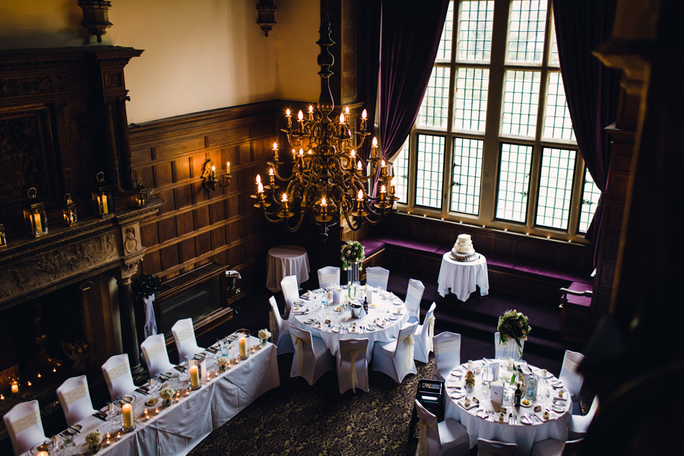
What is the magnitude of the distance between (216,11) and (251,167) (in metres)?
2.65

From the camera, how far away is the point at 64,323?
816 cm

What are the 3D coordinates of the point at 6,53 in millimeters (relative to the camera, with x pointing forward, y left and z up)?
(6246, 3576, 1859)

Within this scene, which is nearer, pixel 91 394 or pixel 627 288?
pixel 627 288

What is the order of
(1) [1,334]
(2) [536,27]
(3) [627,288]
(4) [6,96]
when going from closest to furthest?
(3) [627,288] → (4) [6,96] → (1) [1,334] → (2) [536,27]

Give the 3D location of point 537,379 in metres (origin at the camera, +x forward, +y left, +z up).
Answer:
(6.82, -2.28, -1.76)

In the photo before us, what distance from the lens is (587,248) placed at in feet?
32.6

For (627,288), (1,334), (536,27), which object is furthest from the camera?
(536,27)

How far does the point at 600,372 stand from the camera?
1.25 meters

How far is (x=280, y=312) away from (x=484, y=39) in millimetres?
6048

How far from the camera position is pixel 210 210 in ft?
32.6

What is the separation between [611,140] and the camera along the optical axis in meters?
9.17

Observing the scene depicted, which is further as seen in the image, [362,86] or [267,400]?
[362,86]

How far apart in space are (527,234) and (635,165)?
9541 mm

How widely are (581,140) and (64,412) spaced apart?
325 inches

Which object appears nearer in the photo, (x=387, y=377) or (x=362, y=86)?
(x=387, y=377)

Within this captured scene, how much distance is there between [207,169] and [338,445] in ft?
15.9

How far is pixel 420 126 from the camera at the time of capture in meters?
11.3

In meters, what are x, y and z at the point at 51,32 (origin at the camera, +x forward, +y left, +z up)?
(7.07, 3.51, 2.36)

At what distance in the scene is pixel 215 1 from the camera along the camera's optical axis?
31.1 feet

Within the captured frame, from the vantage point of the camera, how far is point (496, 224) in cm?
1083

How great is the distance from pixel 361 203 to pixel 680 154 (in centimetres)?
485

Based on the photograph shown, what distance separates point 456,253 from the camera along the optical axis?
10039 mm
